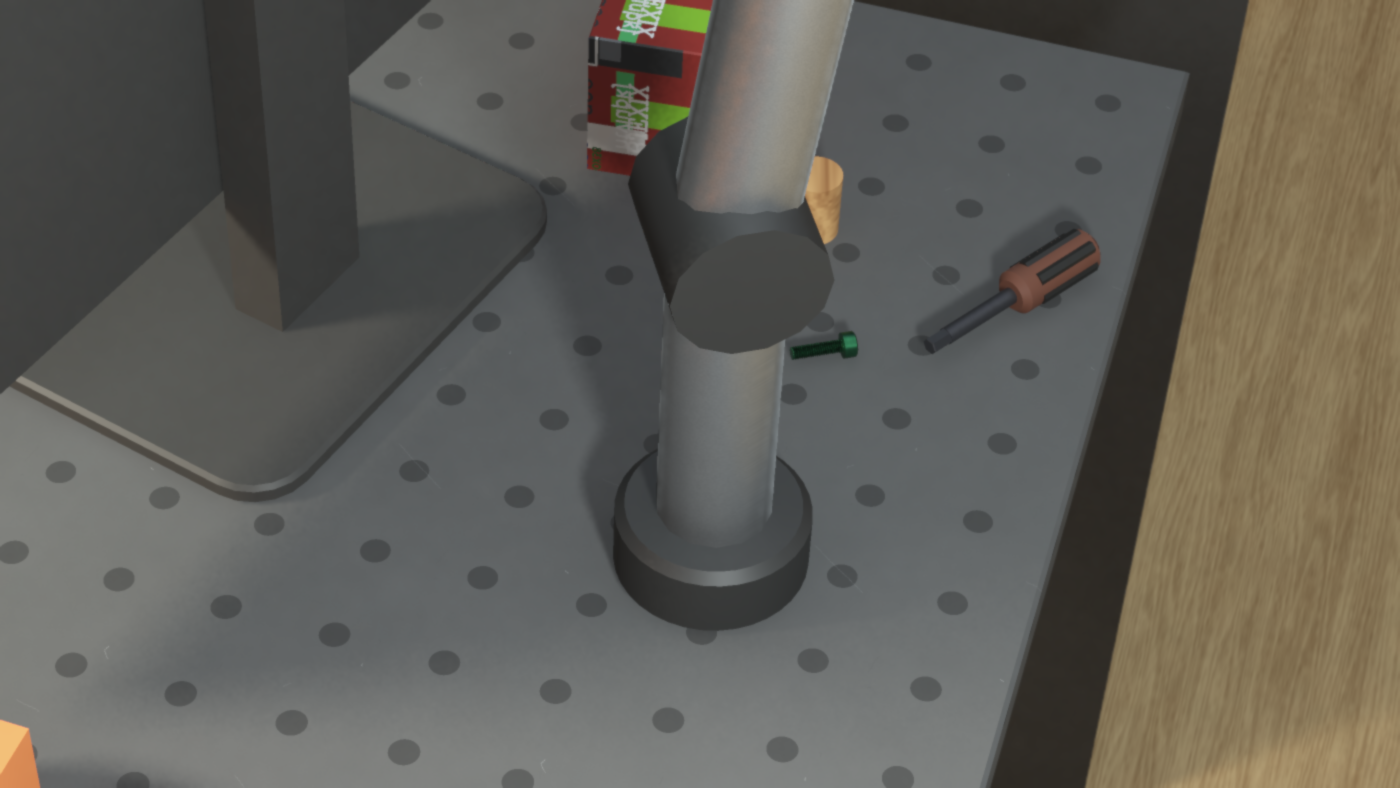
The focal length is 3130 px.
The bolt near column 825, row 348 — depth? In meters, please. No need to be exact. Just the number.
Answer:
1.3
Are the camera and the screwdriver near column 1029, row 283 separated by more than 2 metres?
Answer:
No
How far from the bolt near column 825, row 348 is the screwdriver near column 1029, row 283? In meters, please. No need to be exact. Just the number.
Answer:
0.1
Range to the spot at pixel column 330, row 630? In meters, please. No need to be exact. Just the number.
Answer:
1.2
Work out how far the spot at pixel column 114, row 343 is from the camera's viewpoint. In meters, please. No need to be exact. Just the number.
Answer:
1.3
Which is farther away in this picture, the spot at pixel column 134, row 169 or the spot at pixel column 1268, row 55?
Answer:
spot at pixel column 1268, row 55
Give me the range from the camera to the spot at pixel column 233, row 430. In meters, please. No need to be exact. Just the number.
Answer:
1.3
